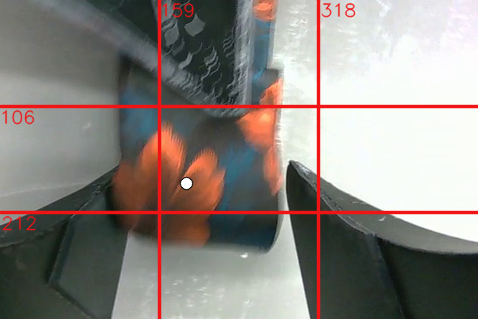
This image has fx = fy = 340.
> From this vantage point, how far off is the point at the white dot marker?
approximately 11.4 centimetres
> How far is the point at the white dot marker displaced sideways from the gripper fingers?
left: 0.8 centimetres
